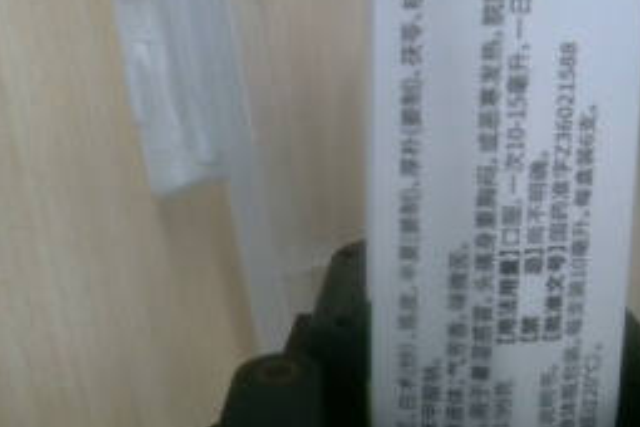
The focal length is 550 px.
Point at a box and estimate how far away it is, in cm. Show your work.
Position in the image: (498, 197)
Opposite edges: (367, 243), (628, 248)
Apparent size = √((628 - 367)² + (248 - 243)²) = 261 px
True size ≈ 3.2 cm
Distance = focal length · true size / apparent size = 550 · 3.2 / 261 = 6.7 cm
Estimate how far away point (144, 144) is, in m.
0.180
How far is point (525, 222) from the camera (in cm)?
6.3
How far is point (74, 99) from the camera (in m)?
0.226
